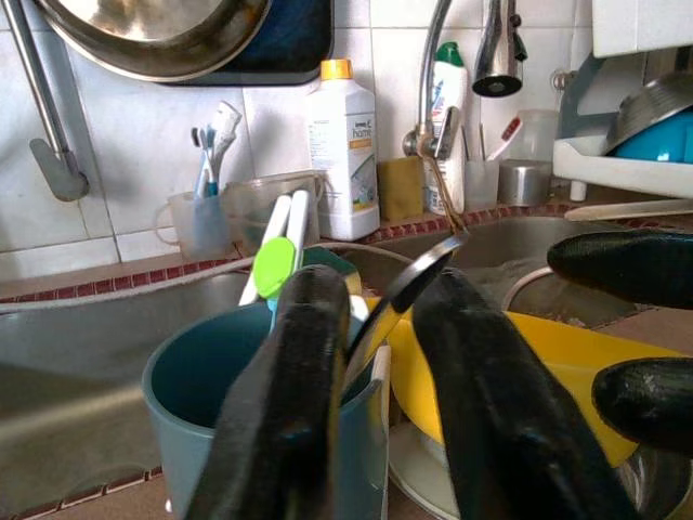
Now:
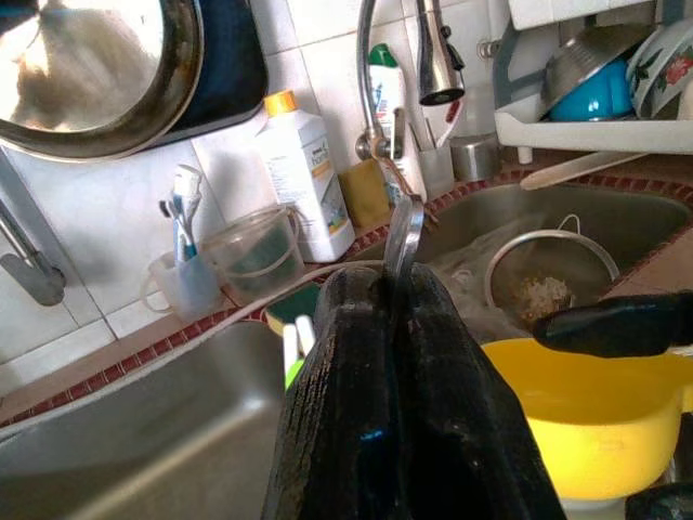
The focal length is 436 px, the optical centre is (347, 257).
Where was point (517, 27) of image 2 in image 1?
[596, 55]
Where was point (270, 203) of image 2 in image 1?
[302, 168]
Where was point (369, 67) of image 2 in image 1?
[435, 63]
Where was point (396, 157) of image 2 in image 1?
[441, 157]
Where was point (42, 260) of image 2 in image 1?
[71, 160]
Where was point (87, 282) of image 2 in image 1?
[108, 196]
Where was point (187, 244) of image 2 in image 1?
[210, 181]
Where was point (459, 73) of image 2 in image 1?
[520, 64]
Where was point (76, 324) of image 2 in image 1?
[87, 235]
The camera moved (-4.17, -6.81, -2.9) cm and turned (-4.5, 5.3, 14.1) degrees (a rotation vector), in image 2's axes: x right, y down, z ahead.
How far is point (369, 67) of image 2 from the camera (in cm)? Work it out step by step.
Same point in image 1: (435, 63)
Lens distortion: small
Corrected for the turn = (435, 63) rotated by (4.5, -5.3, -14.1) degrees = (341, 11)
Disparity in y = 11 - 67 = -56 px
Pixels from centre = 11 - 257 = -246 px
Depth = (focal length * move down - pixels from centre * move ahead) / disparity = (436 * (-6.81) - (-246) * (-2.9)) / (-56) = (-2969.16 - 713.4) / (-56) = -3682.56 / (-56) = 65.8 cm
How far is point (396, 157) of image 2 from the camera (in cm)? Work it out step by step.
Same point in image 1: (441, 157)
Lens distortion: small
Corrected for the turn = (441, 157) rotated by (4.5, -5.3, -14.1) degrees = (370, 107)
Disparity in y = 107 - 157 = -50 px
Pixels from centre = 107 - 257 = -150 px
Depth = (focal length * move down - pixels from centre * move ahead) / disparity = (436 * (-6.81) - (-150) * (-2.9)) / (-50) = (-2969.16 - 435) / (-50) = -3404.16 / (-50) = 68.1 cm
